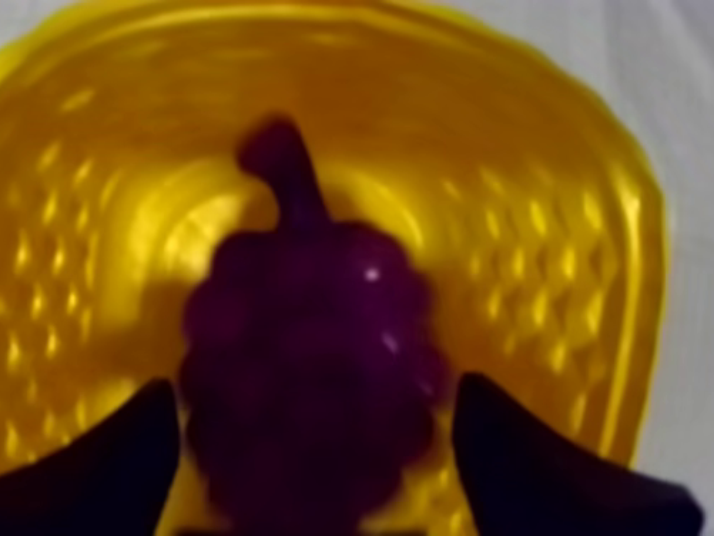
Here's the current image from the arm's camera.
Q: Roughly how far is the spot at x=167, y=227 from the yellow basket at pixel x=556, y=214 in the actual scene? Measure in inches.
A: Around 5.2 in
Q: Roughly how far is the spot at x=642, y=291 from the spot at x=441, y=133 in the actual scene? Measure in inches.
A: Around 3.1 in
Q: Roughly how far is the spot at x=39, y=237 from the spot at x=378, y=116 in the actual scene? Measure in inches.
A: Around 4.1 in
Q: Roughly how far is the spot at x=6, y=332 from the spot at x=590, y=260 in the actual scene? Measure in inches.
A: Around 6.4 in
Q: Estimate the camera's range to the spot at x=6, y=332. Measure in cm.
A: Around 11.7 cm
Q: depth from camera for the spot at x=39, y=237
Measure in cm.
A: Around 12.8 cm
